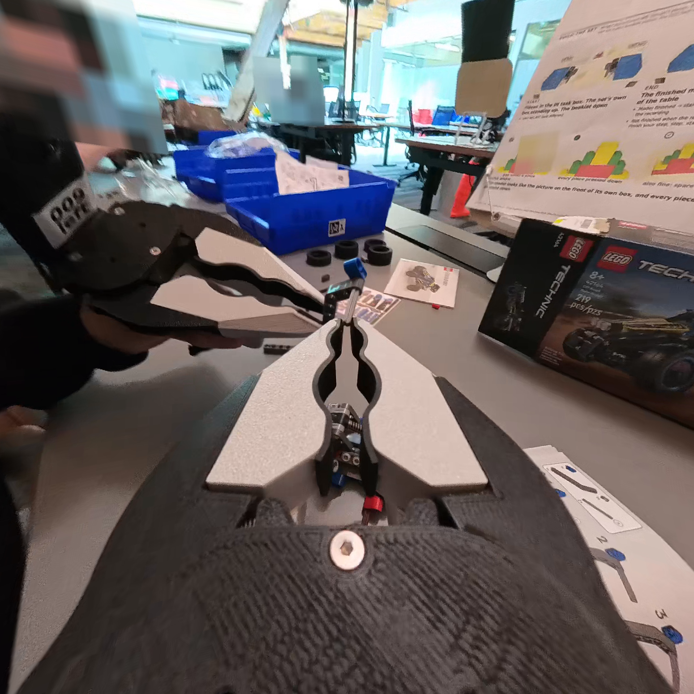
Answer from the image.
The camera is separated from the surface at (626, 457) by 0.246 m.
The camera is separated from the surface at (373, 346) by 0.109 m.
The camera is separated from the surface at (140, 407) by 0.258 m.
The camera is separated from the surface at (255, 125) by 3.642 m.
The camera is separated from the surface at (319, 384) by 0.094 m.
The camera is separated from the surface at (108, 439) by 0.234 m.
